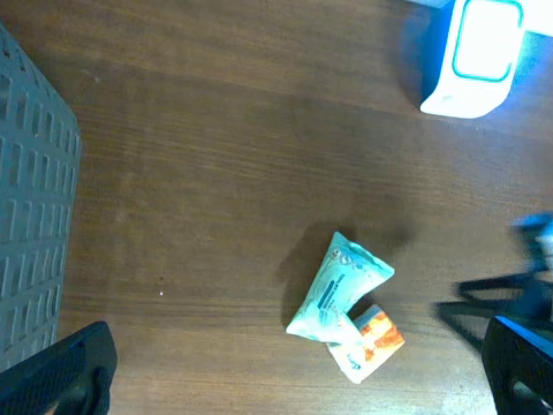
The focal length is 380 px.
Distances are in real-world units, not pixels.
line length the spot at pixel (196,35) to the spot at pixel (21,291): 32cm
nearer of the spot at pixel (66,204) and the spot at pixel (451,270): the spot at pixel (66,204)
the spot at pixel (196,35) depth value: 44cm
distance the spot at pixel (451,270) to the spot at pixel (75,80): 49cm
